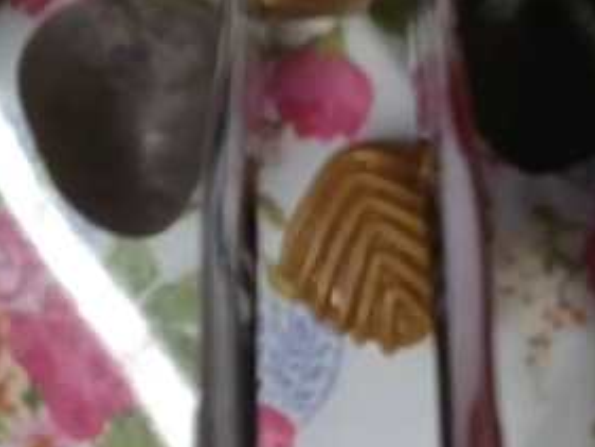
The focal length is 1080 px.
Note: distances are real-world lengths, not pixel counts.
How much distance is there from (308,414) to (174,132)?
5.0 centimetres

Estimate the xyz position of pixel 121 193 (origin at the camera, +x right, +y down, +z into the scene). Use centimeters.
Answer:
(-2.4, -0.4, 14.6)

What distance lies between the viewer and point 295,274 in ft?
0.512

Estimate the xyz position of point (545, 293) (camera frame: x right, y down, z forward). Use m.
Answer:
(0.037, 0.010, 0.156)

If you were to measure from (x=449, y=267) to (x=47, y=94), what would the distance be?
7.7 centimetres

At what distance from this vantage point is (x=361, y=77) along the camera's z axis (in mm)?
159

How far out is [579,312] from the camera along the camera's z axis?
15.6 centimetres

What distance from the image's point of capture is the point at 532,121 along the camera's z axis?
5.38 inches

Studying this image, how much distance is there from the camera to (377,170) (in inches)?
5.69

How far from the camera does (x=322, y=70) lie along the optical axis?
0.160 metres

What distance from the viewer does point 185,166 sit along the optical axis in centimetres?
14.4

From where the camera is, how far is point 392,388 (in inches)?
6.37

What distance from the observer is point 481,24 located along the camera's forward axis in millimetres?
136

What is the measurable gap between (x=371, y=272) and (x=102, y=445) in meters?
0.056

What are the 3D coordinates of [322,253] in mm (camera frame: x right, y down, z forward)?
(4, 4, 152)

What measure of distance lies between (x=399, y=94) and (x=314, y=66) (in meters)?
0.013
